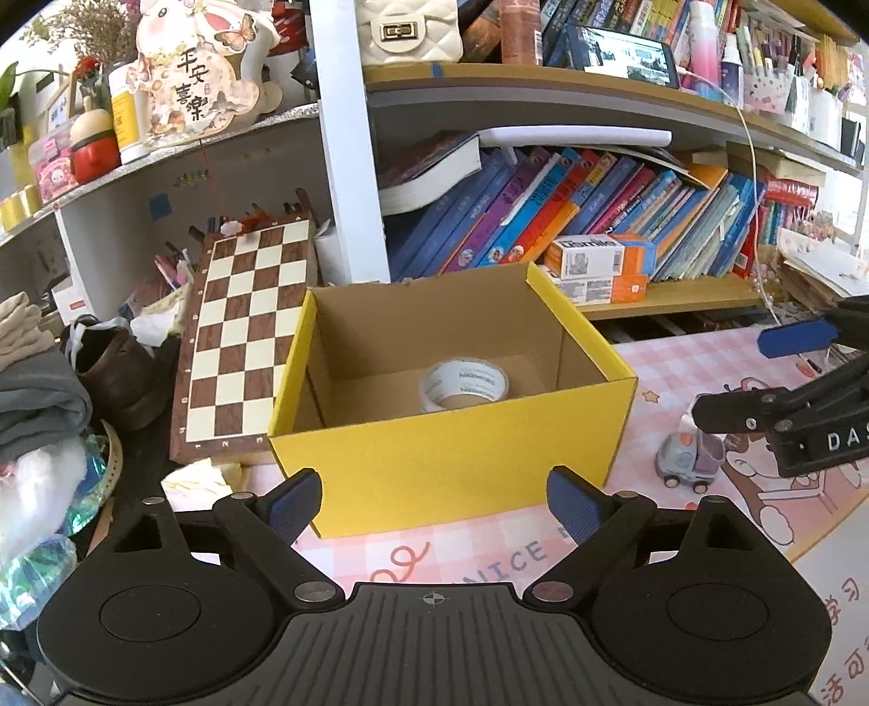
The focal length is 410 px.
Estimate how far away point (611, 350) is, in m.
0.27
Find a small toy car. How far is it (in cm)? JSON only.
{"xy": [685, 459], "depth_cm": 28.8}
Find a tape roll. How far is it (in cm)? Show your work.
Position in the image: (464, 384)
Edge pixels: (419, 390), (506, 375)
Size in pixels = √((506 - 419)² + (390 - 375)²) = 88 px
Actual size ≈ 8.3 cm
Distance = focal length × actual size / size in pixels = 410 × 8.3 / 88 = 38.7 cm
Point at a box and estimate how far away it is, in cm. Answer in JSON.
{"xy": [450, 466], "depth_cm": 26.2}
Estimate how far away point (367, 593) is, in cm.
6.0
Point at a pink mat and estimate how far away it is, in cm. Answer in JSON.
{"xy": [700, 358], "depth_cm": 45.1}
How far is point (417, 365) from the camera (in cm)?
46.8
